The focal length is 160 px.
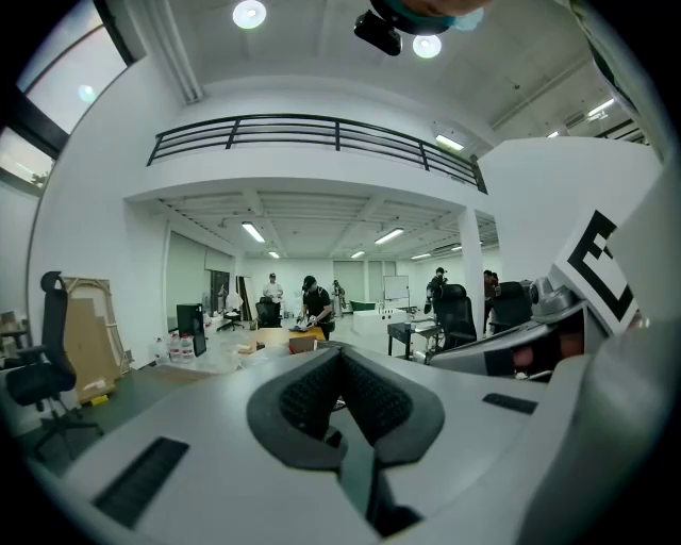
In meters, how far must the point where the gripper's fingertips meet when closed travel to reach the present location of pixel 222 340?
5.041

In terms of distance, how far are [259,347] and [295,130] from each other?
118.45 inches

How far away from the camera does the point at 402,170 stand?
2.036 metres

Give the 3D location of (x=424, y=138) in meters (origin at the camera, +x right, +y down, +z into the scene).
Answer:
(1.760, -2.797, 2.590)

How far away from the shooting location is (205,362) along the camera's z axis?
7.515 feet

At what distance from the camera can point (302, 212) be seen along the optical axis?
3.158 metres

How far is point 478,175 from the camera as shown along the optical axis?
2757 mm

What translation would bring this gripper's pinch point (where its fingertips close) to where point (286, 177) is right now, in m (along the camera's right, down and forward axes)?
(-0.644, -1.174, 1.589)

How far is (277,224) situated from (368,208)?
218.5 centimetres

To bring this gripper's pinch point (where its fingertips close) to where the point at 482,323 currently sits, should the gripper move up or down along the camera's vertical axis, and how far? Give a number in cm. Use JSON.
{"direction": "down", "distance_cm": 83.1}

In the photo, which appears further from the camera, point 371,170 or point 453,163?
point 453,163

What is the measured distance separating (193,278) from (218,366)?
2.429m

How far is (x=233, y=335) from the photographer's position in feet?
13.126

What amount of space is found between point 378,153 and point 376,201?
2.598 feet

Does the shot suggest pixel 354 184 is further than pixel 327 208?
No

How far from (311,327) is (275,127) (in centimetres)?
327.0

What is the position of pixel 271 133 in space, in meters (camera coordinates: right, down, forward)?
(-1.012, -2.043, 1.839)

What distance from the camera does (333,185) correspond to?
1.948 metres

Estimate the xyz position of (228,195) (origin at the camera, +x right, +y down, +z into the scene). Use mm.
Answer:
(-1864, -1270, 2214)

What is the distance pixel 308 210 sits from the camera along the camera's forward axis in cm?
305.3

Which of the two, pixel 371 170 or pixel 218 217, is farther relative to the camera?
pixel 218 217

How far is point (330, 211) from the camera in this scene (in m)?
3.162

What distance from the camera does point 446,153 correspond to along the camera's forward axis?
2.573m

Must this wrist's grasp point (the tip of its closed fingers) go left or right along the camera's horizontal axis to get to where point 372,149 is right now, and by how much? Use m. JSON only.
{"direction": "right", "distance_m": 0.513}

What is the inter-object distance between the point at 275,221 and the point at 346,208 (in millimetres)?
1684
